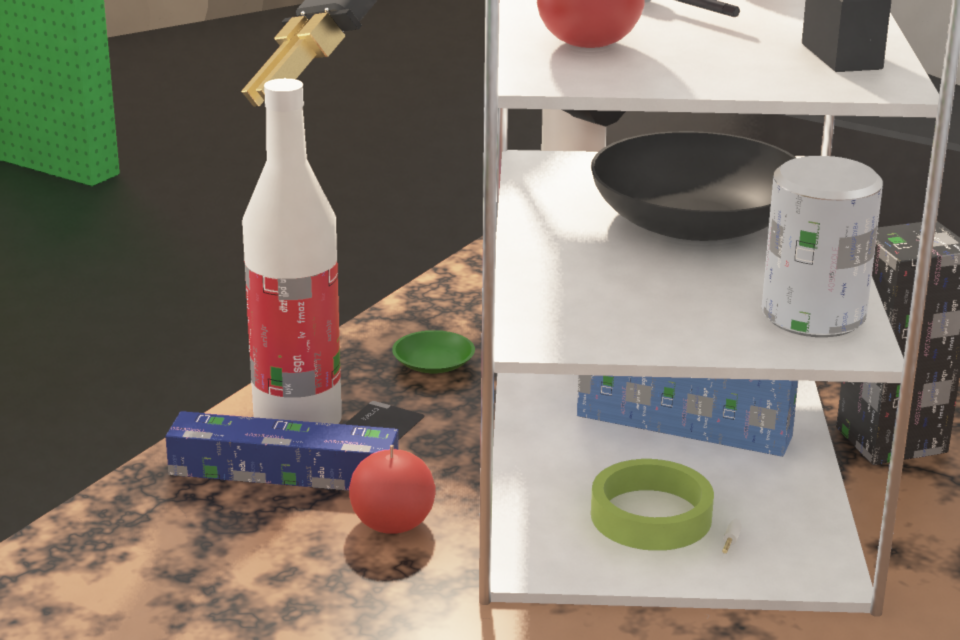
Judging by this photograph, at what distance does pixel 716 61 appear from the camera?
45.69 inches

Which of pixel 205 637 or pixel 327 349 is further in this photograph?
pixel 327 349

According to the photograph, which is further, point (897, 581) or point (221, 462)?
point (221, 462)

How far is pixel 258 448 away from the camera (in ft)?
4.583

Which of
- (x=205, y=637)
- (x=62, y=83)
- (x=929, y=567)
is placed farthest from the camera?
(x=62, y=83)

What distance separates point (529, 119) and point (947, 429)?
2826 mm

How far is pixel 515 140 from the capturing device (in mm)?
4079

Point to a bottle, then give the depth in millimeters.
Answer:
[291,275], 1407 millimeters

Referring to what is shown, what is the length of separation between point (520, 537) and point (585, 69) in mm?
382

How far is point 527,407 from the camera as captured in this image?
1.510 meters

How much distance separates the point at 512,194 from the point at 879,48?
0.392 meters

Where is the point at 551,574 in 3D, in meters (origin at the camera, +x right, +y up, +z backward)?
(0.053, -0.188, -1.287)

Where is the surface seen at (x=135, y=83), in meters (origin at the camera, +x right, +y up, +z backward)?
(-0.873, 0.599, -4.415)

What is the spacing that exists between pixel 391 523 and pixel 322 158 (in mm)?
2710

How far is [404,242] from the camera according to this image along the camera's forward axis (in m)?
3.552

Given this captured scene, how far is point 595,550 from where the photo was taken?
1.316 m

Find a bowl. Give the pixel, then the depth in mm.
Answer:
(433,351), 1611 mm

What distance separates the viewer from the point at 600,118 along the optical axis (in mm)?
1773

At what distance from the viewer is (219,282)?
11.071 ft
